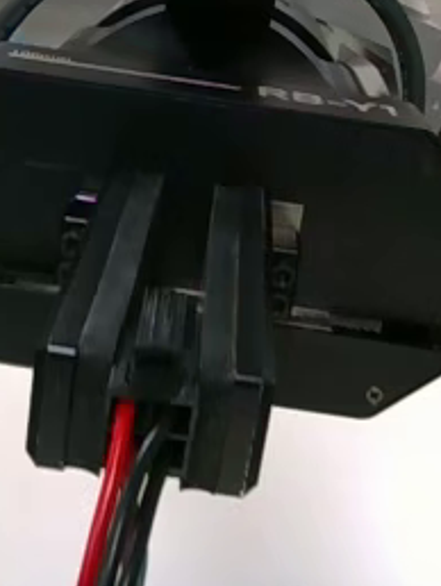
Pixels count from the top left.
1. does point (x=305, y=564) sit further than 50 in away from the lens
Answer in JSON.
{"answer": false}
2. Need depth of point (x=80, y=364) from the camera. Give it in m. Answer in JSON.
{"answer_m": 0.120}
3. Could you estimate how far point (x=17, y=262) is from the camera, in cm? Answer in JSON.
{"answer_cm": 18.5}
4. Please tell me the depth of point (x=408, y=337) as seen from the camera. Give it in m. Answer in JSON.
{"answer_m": 0.188}
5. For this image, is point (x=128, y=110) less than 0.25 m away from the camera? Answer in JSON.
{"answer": true}
